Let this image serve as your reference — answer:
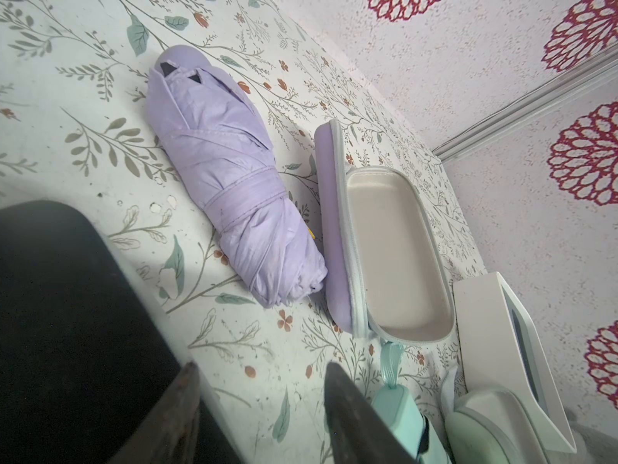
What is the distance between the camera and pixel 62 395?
0.271 ft

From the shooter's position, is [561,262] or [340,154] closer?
[340,154]

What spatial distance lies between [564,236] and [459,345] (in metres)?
0.428

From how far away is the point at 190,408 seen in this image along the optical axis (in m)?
0.076

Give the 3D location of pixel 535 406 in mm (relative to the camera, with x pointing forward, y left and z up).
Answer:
(319, -234, -173)

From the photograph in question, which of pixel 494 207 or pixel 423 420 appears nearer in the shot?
pixel 423 420

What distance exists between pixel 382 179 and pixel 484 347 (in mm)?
238

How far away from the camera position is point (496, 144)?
743 millimetres

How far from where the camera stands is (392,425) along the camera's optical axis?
0.179m

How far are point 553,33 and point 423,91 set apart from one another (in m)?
0.223

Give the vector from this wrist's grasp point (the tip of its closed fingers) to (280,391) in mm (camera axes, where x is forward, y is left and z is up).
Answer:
(56, 2, -37)

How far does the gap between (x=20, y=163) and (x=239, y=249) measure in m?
0.105

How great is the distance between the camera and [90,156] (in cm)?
11.7

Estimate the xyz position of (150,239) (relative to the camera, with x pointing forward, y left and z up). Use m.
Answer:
(0.125, 0.084, -0.003)

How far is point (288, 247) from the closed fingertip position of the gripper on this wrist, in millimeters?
63

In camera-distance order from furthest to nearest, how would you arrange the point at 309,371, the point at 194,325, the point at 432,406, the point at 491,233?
the point at 491,233
the point at 432,406
the point at 309,371
the point at 194,325

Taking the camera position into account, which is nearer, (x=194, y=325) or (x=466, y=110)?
(x=194, y=325)

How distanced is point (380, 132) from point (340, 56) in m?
0.150

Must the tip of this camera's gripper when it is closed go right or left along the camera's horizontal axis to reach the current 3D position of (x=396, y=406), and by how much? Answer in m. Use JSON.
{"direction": "right", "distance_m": 0.075}

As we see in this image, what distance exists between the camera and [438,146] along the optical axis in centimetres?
81.1

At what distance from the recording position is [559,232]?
2.073 ft

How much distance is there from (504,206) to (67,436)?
2.745ft

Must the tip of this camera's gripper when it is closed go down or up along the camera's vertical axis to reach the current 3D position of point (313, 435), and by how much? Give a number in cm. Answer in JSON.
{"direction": "down", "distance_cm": 6.3}

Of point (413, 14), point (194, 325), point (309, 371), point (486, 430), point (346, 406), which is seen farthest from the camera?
point (413, 14)

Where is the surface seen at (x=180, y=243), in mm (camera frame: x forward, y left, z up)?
(136, 73, -6)

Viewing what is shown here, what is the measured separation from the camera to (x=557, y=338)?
59.9 centimetres

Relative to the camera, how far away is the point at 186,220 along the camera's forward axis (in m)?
0.143
